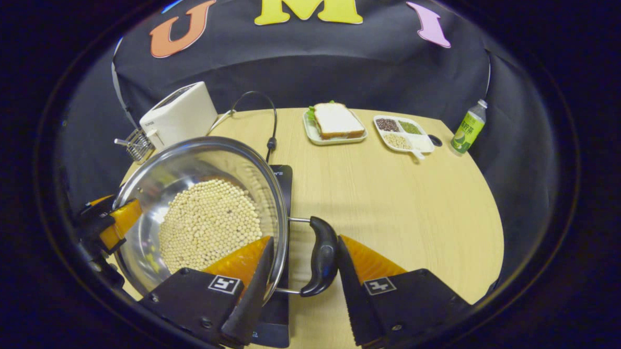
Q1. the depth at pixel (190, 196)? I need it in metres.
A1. Pixel (190, 196) is at a depth of 0.210 m.

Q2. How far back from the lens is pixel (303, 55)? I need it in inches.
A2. The distance between the lens and pixel (303, 55) is 16.7 in.

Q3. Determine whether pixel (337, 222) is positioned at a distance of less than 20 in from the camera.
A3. Yes.

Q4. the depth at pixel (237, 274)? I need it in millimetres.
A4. From where the picture was taken, pixel (237, 274) is about 80 mm away.

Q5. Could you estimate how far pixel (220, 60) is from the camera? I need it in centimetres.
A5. The camera sees pixel (220, 60) at a depth of 37.7 cm.

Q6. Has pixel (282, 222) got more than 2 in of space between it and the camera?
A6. Yes.

